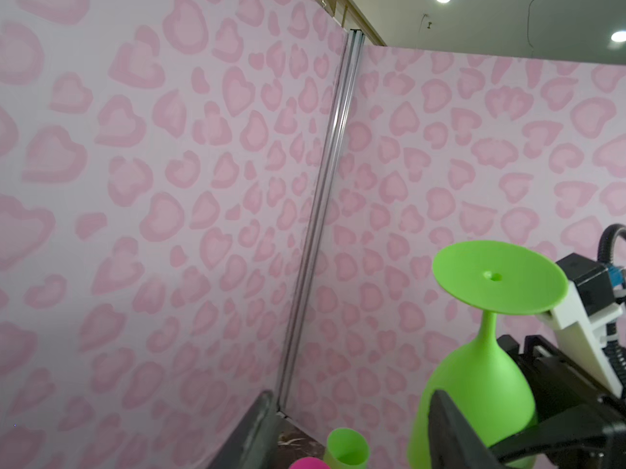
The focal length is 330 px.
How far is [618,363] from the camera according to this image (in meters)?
0.22

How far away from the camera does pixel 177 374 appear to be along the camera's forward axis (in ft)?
2.09

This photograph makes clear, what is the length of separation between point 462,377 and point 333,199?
668mm

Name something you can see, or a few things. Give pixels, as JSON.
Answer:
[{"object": "upside-down green wine glass", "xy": [477, 385]}]

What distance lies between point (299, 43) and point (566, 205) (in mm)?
618

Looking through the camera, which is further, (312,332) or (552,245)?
(312,332)

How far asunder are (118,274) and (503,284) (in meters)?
0.50

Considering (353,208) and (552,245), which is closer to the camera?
(552,245)

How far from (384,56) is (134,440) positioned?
2.866ft

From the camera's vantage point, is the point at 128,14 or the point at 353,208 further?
the point at 353,208

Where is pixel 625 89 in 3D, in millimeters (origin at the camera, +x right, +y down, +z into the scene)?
(576, -250, 527)

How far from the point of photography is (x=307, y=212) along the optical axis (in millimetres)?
842

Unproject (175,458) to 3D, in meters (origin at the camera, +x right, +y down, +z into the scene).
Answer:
(-0.265, 0.411, 0.693)

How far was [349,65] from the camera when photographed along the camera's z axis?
0.77m

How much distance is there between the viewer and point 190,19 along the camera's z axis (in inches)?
18.88

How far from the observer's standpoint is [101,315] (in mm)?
495

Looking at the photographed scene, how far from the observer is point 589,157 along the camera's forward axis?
56.4 centimetres

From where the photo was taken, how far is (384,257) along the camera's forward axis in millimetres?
795
